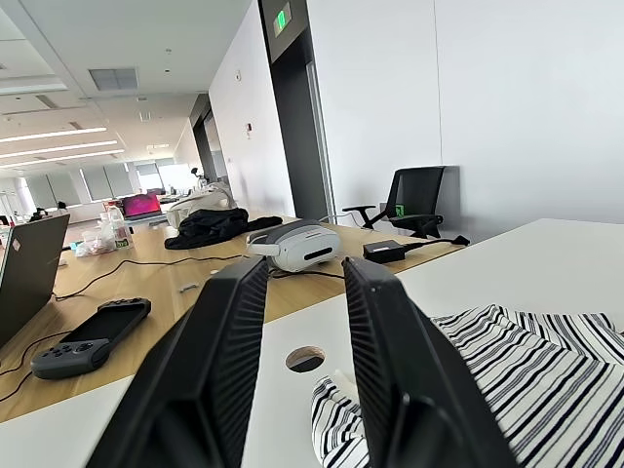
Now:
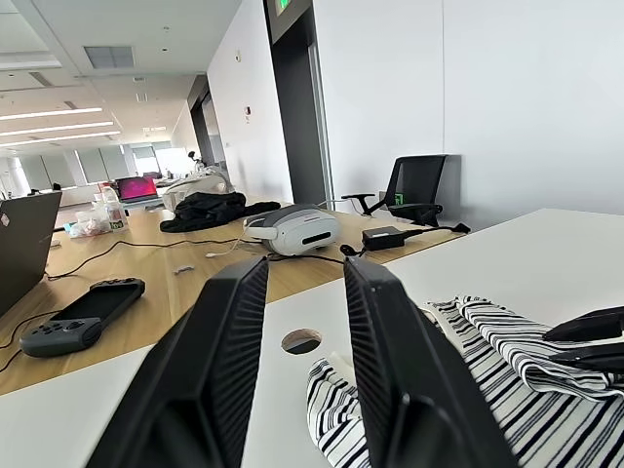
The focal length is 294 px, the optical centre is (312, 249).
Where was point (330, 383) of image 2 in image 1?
[333, 402]
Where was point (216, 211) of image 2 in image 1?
[220, 227]
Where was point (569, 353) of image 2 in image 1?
moved
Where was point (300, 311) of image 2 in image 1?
[304, 328]
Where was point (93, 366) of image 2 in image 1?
[102, 387]
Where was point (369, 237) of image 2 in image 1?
[369, 251]
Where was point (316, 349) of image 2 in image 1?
[319, 367]
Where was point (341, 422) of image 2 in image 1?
[345, 441]
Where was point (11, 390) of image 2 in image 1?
[22, 413]
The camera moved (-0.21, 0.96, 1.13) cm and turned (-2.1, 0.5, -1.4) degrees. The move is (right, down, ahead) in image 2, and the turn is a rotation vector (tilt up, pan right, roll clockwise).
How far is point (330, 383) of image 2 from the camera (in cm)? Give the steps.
In image 1: (333, 402)
Lens distortion: small
Corrected for the turn = (333, 402) rotated by (2.1, -0.5, 1.4) degrees = (327, 389)
Parallax in y = 389 − 383 = 6 px, too small to triangulate
Estimated depth ≈ 26.3 cm
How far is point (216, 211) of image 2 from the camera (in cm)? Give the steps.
In image 1: (220, 227)
Lens distortion: small
Corrected for the turn = (220, 227) rotated by (2.1, -0.5, 1.4) degrees = (218, 214)
Parallax in y = 214 − 211 = 3 px, too small to triangulate
Estimated depth ≈ 119.7 cm
